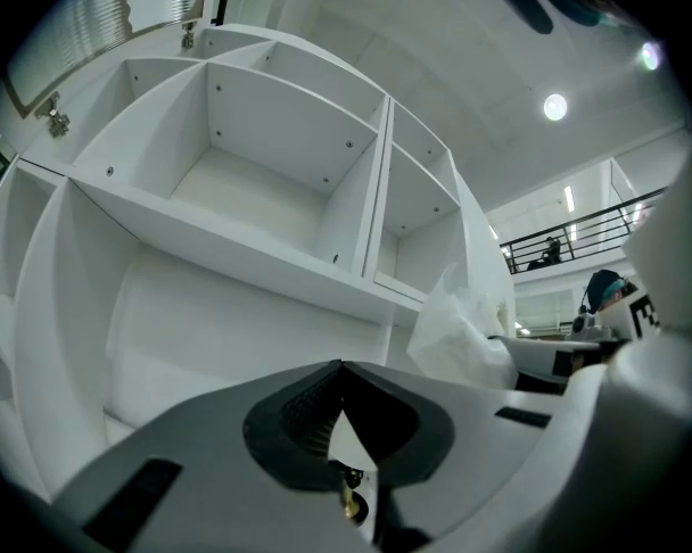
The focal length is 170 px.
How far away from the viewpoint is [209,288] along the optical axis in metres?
0.31

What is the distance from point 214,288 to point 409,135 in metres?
0.76

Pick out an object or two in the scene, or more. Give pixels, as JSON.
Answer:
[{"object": "pack", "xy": [461, 329]}]

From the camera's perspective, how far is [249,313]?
34.1 cm

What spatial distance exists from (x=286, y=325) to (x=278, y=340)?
0.04 m

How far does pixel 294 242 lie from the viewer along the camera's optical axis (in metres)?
0.42

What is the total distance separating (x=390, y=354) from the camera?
49.3 centimetres

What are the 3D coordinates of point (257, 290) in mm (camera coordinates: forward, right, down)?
(357, -197, 32)

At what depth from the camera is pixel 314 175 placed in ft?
1.36

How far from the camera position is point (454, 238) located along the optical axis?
1.276 feet

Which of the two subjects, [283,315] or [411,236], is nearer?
[283,315]

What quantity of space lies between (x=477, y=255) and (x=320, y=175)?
1.09 m

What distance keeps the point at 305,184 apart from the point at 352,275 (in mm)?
389

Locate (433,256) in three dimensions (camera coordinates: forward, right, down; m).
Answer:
(0.435, 0.235, -0.053)

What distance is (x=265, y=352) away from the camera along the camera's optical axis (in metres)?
0.34

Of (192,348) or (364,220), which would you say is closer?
(364,220)

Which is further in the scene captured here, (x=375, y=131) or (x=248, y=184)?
(x=248, y=184)

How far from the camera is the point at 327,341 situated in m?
0.42
